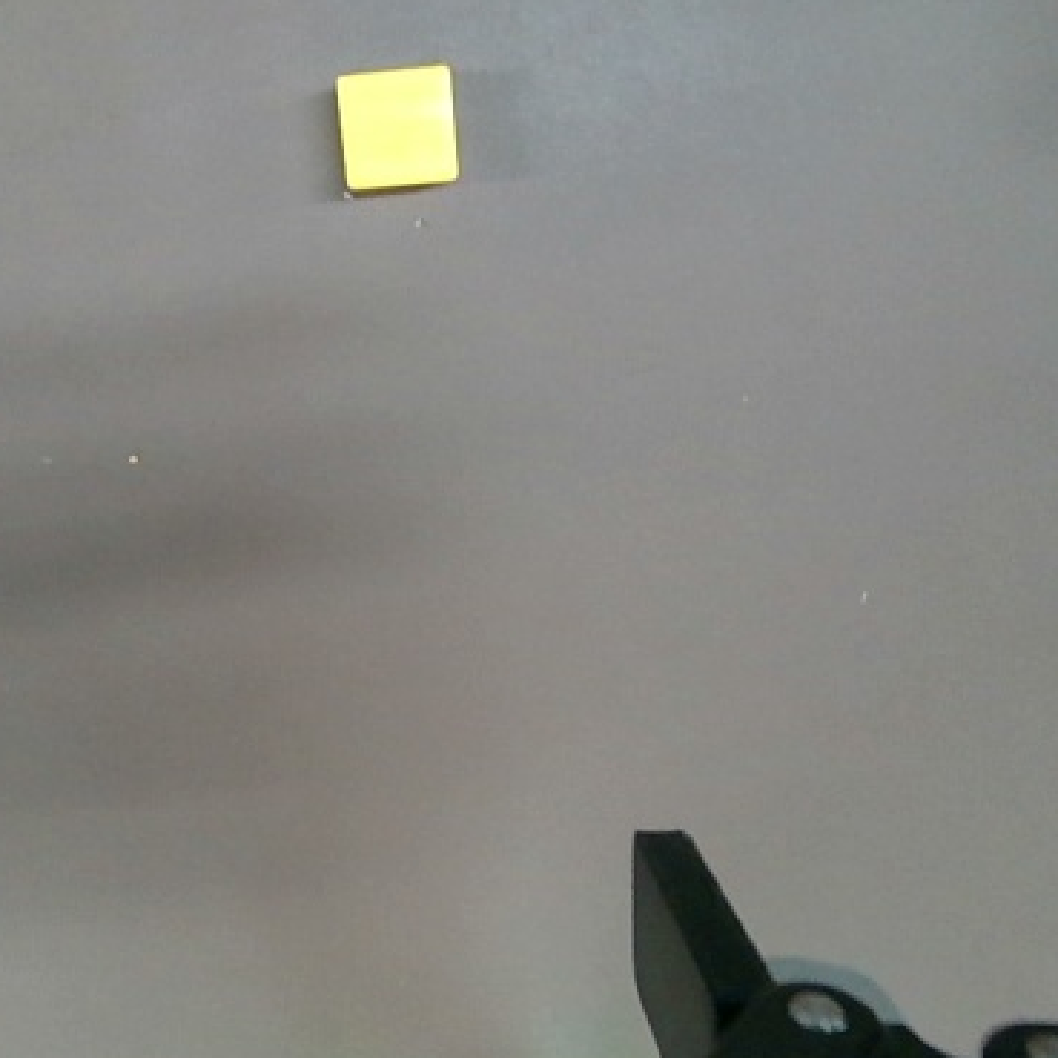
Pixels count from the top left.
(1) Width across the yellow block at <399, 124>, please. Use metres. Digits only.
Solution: 0.052
